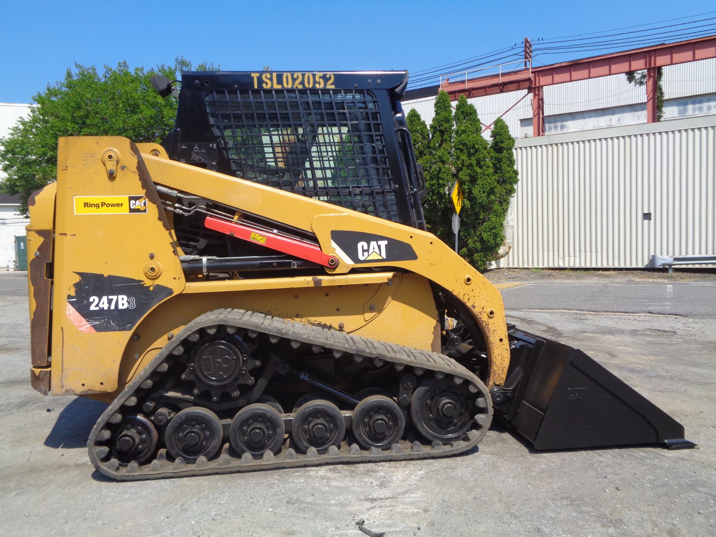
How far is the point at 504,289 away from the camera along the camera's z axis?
14094 mm

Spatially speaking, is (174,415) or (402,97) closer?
(174,415)

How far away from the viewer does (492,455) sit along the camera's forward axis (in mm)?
3922

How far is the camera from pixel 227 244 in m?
4.01

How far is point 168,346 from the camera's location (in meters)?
3.49

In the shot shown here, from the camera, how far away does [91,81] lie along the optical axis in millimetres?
20922

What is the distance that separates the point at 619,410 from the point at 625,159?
600 inches

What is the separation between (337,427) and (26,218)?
31478mm

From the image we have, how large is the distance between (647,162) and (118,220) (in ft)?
55.4

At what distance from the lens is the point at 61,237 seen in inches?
143

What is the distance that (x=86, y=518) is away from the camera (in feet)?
10.3

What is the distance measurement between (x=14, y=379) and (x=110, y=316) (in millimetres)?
3714

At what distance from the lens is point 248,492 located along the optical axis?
3371 mm

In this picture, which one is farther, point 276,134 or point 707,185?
point 707,185

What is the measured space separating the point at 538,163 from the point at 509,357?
15554mm

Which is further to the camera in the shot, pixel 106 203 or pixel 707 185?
pixel 707 185

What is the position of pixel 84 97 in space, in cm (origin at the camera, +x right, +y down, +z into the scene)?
(-949, -593, 1977)

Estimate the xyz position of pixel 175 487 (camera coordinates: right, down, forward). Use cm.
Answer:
(-111, 134, 347)

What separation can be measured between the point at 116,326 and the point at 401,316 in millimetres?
1933

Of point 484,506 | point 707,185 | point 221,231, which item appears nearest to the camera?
point 484,506

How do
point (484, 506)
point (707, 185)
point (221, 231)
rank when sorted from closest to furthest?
1. point (484, 506)
2. point (221, 231)
3. point (707, 185)

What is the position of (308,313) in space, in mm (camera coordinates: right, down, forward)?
(-350, 316, 4000)

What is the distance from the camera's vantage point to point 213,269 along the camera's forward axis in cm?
377
